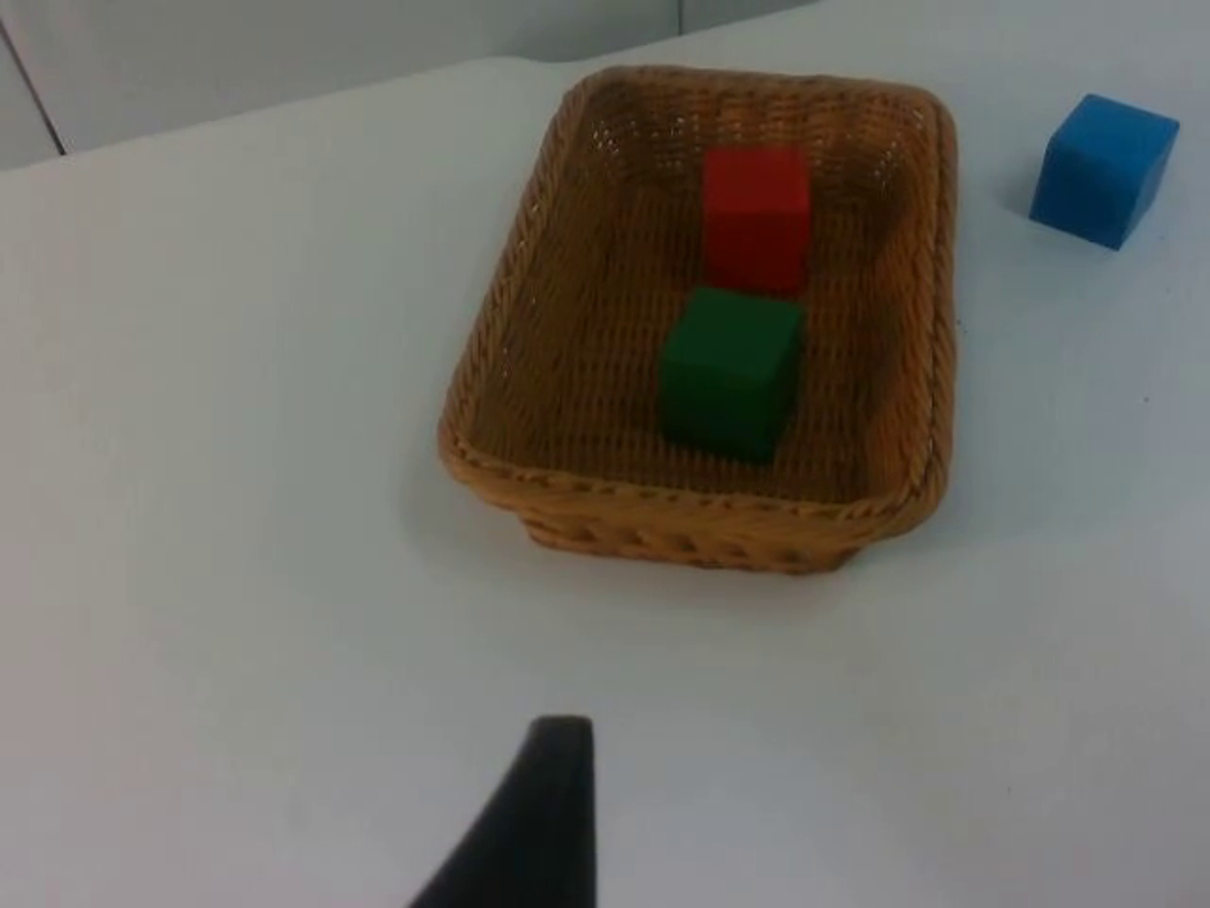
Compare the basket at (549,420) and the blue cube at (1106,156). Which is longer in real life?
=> basket
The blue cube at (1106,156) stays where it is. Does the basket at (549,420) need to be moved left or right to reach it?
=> right
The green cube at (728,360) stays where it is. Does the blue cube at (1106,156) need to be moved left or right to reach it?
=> left
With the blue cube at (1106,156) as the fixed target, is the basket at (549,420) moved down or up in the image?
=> up
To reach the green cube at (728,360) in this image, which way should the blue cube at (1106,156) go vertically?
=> down
